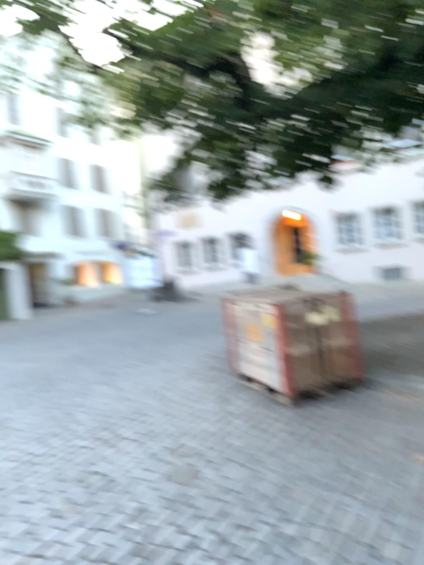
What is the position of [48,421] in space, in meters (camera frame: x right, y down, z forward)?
(-1.50, 1.34, 4.39)

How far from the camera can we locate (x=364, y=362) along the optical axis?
4.44 metres

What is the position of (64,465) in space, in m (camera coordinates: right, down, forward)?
(-1.08, 1.39, 3.50)

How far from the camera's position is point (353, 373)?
437 centimetres

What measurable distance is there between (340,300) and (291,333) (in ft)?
1.91

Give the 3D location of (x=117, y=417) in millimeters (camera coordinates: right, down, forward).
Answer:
(-867, 1301, 4387)

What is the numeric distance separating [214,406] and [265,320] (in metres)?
0.95

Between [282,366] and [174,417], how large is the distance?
3.63 ft

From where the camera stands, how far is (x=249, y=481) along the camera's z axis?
295cm

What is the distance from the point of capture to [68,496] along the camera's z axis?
3023 mm

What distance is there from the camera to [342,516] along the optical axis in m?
2.44

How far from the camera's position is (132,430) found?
4062 mm

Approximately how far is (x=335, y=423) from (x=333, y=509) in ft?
4.42

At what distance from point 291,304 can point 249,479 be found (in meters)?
1.98

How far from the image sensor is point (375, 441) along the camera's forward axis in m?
3.40

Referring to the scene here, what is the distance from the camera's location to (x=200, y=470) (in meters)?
3.18

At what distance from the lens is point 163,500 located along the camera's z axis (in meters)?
2.83
